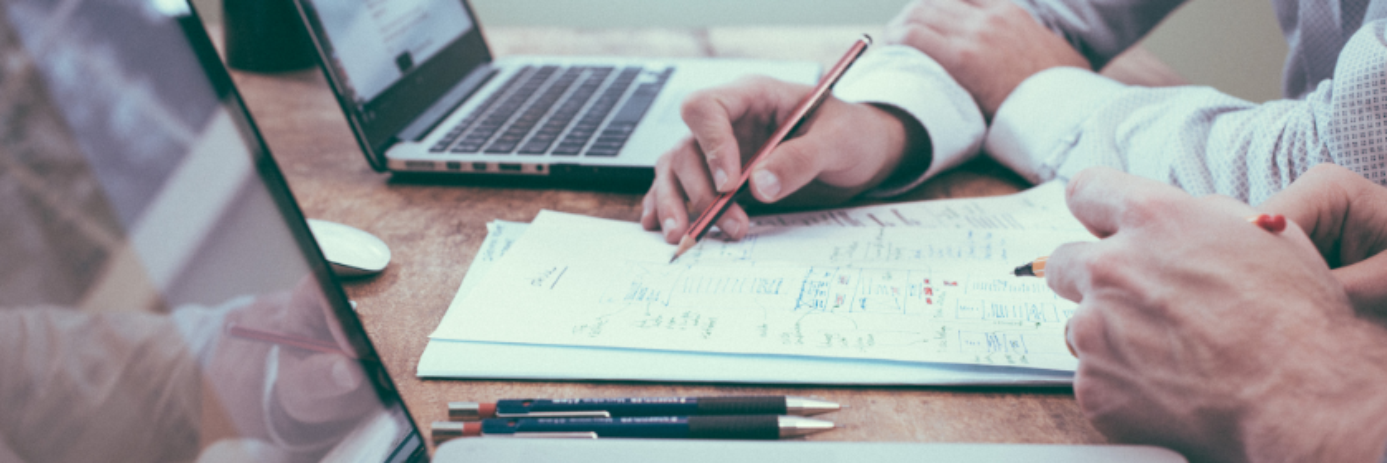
Operator: From this vantage point, how far off is the open notebook in millimetres? Return JSON.
Robot: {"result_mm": 399}
Operator: How far off is the rose gold pen near [772, 146] from whoever took this picture in millimetres? Return JSON.
Robot: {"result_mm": 459}
Operator: depth of the laptop keyboard
I need it in millimetres. Return JSON.
Robot: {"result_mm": 598}
Operator: i need the depth for the surface at [189, 281]
I need it in millimetres. Return JSON.
Robot: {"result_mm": 233}
Operator: please estimate depth for the surface at [174, 343]
I need it in millimetres. Return JSON.
Robot: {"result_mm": 228}
Operator: Of the surface at [1151, 301] and the surface at [487, 157], which lies nearer to the camera? Return JSON.
Robot: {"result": "surface at [1151, 301]"}
Operator: How far is the open notebook near [849, 283] located from the laptop keyboard near [556, 113] in millimetres? Return JSON.
Robot: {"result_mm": 285}
